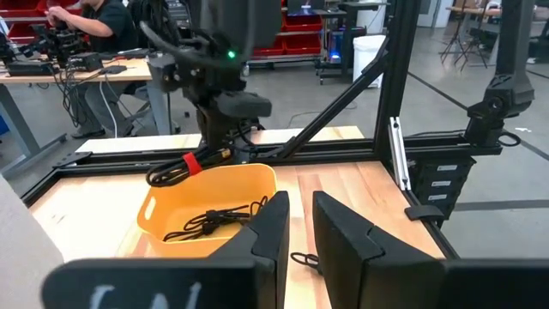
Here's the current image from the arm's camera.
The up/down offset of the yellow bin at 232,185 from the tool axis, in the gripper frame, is 164 mm down.
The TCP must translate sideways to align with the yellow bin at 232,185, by 92 mm left.
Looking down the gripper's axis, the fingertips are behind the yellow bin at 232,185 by 357 mm.
